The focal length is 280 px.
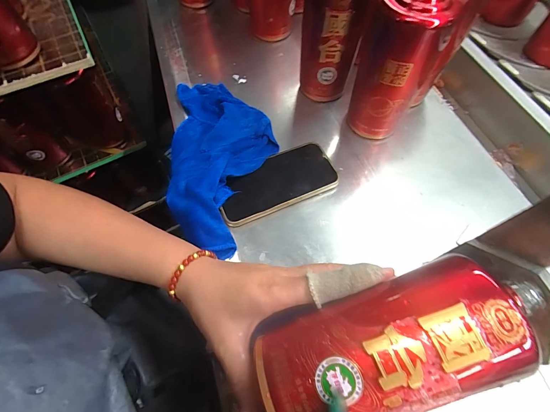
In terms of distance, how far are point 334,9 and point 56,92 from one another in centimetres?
45.3

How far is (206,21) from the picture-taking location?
56.0 centimetres

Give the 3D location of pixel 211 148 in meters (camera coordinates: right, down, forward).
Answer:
(-0.089, -0.080, 0.394)

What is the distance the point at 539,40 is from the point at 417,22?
28.5cm

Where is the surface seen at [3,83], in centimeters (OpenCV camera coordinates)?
(-36.7, -16.5, 38.3)

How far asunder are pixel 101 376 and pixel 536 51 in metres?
0.652

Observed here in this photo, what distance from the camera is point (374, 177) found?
1.258 ft

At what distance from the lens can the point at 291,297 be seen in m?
0.218

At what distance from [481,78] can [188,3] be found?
1.804 feet

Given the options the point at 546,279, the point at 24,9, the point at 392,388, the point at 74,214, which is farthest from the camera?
the point at 24,9

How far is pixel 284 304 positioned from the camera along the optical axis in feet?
0.716

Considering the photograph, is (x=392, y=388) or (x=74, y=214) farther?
(x=74, y=214)

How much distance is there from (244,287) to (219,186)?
169 millimetres

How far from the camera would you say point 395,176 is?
38.5 cm

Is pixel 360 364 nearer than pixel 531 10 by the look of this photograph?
Yes

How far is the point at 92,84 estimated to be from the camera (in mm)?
489

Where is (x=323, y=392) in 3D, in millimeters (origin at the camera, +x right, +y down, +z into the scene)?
(29, 114, 173)

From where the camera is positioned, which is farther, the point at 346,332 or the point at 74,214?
the point at 74,214

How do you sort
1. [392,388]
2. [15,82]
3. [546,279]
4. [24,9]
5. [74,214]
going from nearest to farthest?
1. [392,388]
2. [546,279]
3. [74,214]
4. [15,82]
5. [24,9]

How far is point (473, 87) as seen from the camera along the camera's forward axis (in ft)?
1.519

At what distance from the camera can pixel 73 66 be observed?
1.333 ft

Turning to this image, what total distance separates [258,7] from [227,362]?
1.741ft

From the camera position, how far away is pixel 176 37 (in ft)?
1.716
